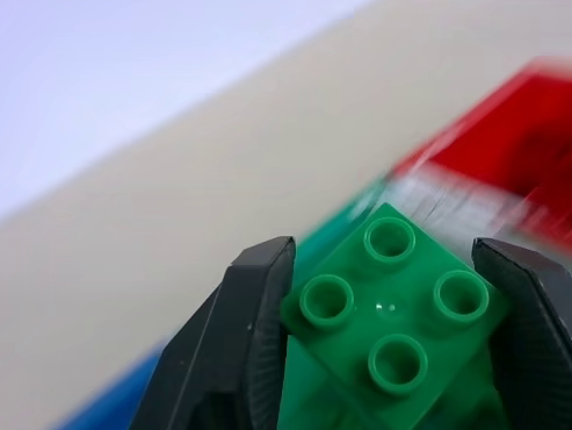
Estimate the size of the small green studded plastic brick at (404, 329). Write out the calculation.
Real span ≈ 3.2 cm
Endpoints: (329, 254), (453, 378)
Apparent span = sqrt((453 - 329)^2 + (378 - 254)^2) = 175 px
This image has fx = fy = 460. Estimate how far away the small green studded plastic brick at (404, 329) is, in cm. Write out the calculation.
Distance from the camera = focal length * real span / apparent span = 460 * 3.2 / 175 = 8.4 cm
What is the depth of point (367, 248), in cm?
8.6
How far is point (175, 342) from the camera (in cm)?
6.6
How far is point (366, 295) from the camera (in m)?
0.085
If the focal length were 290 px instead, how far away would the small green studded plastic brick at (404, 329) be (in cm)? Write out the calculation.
Distance from the camera = focal length * real span / apparent span = 290 * 3.2 / 175 = 5.3 cm
